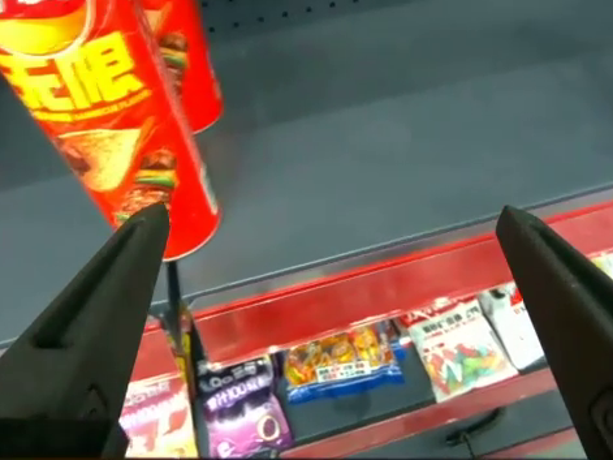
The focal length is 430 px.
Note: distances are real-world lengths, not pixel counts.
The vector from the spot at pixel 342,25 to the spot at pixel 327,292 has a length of 310 millimetres.
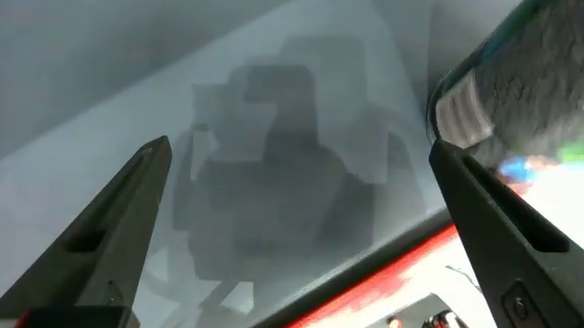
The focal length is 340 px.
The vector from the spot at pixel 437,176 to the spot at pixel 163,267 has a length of 134 millimetres.
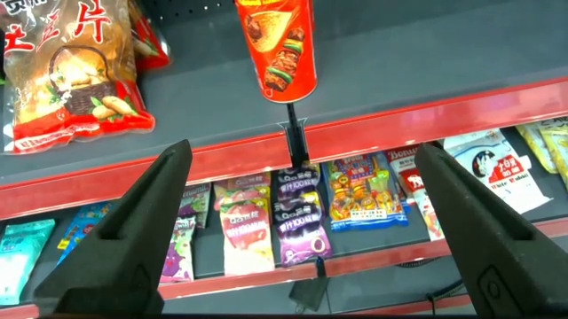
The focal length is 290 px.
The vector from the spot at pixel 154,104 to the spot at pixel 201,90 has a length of 63 millimetres.
